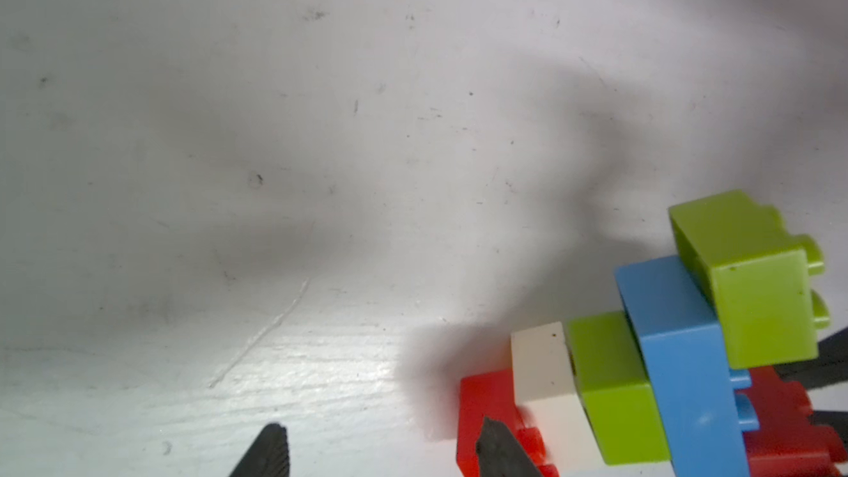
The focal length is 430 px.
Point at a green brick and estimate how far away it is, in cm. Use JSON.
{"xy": [609, 371], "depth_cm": 12.5}
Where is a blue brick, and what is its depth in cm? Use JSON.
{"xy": [673, 317], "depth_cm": 11.5}
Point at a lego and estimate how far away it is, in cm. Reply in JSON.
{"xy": [749, 264], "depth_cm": 10.5}
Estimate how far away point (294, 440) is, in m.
0.137
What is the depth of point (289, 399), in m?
0.134
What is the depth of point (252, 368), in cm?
12.9
